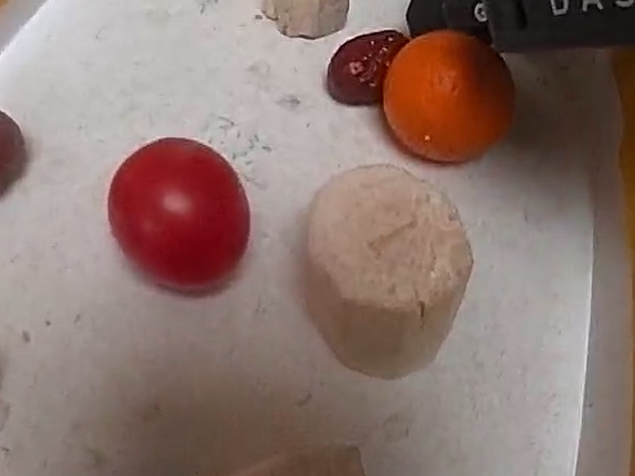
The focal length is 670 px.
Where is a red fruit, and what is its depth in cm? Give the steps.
Position in the image: (180, 209)
Opposite edges: (126, 158), (236, 268)
Size in pixels = √((236 - 126)² + (268 - 158)²) = 156 px
True size ≈ 3.3 cm
Depth = focal length × true size / size in pixels = 670 × 3.3 / 156 = 14.2 cm
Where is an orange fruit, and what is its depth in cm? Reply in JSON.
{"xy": [450, 87], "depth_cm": 15.1}
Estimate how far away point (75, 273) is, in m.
0.14
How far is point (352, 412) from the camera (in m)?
0.14
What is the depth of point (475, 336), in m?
0.15
